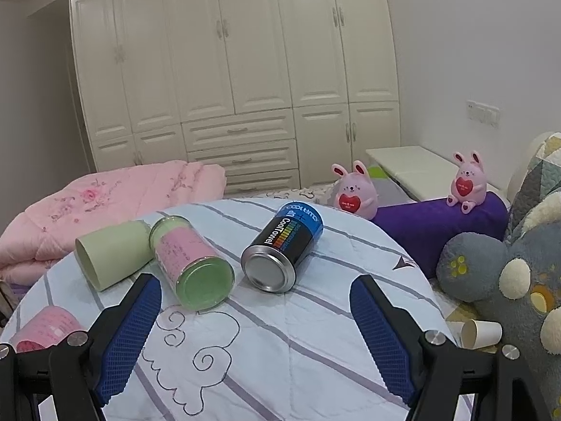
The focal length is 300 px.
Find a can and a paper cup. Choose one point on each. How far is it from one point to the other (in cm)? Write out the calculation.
Can: at (274, 255), depth ~ 29.7 cm
Paper cup: at (111, 253), depth ~ 34.5 cm
Offset across the image ~ 20.3 cm
Depth offset = 34.5 - 29.7 = 4.8 cm
Straight-line distance = sqrt(offset across the image**2 + depth offset**2) = sqrt(20.3**2 + 4.8**2) = 20.9 cm
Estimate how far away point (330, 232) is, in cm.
41.2
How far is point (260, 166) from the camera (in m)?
2.128
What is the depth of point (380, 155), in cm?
155.9
